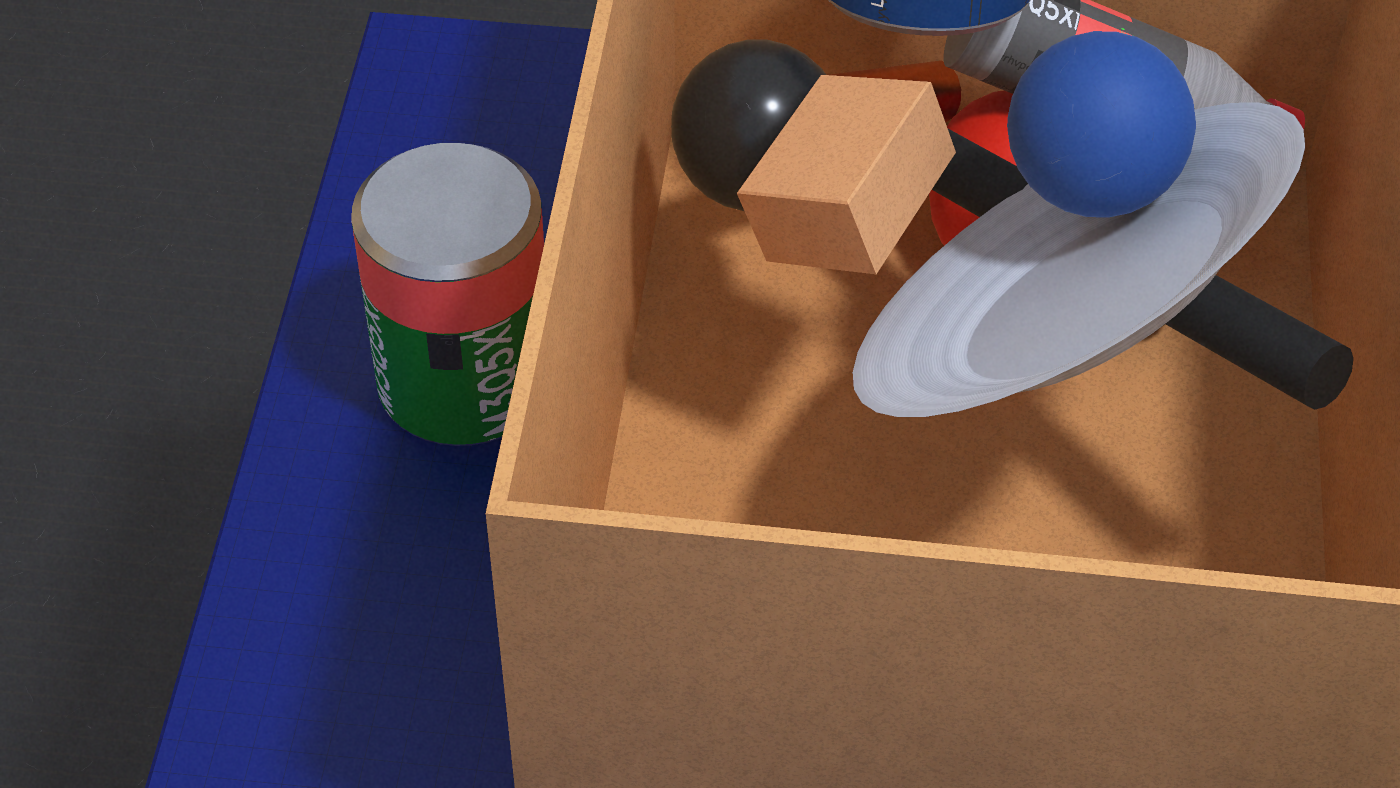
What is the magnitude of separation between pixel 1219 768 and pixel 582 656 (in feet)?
0.677

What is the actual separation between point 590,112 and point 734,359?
9.16 inches

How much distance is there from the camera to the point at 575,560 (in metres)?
0.745

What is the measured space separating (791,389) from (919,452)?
6.2 cm

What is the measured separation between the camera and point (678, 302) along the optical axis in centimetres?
107.4

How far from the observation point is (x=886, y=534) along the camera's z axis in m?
0.996

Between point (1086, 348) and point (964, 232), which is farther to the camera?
point (964, 232)

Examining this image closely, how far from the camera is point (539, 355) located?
2.540 ft

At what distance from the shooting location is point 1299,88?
1.089 m

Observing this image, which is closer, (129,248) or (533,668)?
(533,668)

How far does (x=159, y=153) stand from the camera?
78.87 inches

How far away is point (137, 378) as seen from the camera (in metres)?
1.853

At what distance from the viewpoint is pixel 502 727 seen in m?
0.941

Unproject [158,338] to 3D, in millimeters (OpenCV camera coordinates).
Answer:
(-411, -42, 1878)

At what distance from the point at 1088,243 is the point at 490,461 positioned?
10.59 inches

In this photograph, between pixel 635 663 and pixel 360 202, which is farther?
pixel 360 202

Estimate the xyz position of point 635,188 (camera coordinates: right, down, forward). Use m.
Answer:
(-0.026, -0.084, 1.007)
